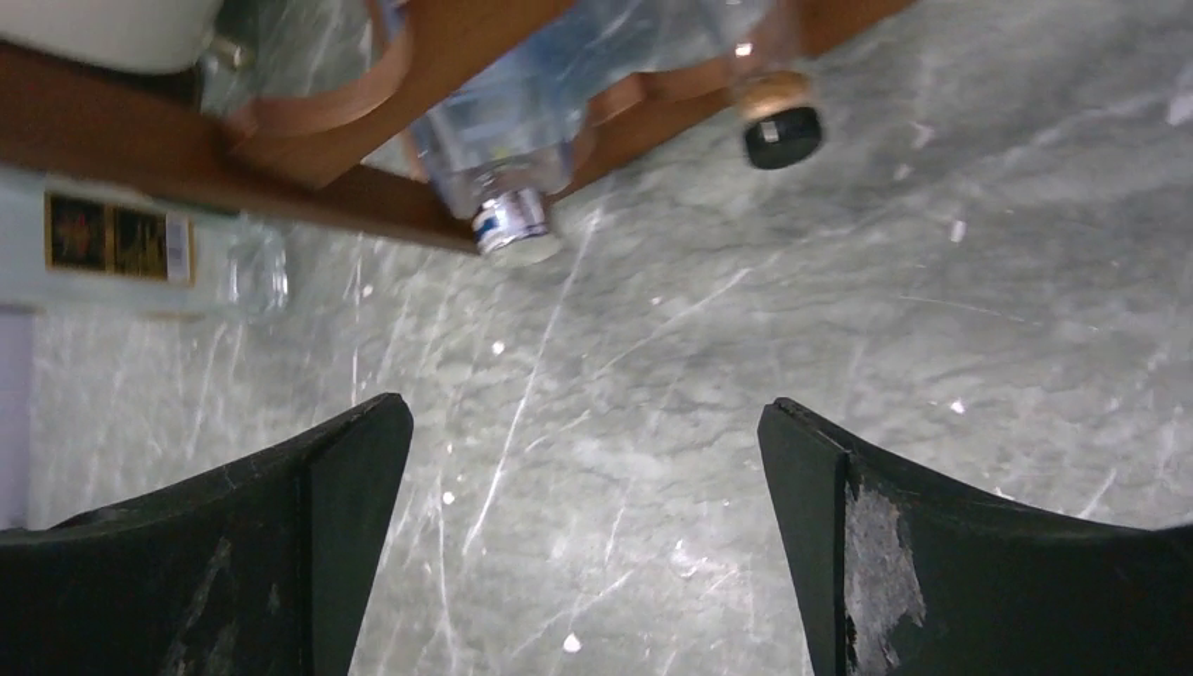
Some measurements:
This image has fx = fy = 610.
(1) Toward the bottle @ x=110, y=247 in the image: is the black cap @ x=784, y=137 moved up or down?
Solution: down
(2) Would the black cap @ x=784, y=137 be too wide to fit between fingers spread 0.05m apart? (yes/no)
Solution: No
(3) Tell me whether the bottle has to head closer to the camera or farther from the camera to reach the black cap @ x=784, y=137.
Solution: closer
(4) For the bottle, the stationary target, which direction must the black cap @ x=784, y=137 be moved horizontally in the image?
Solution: left
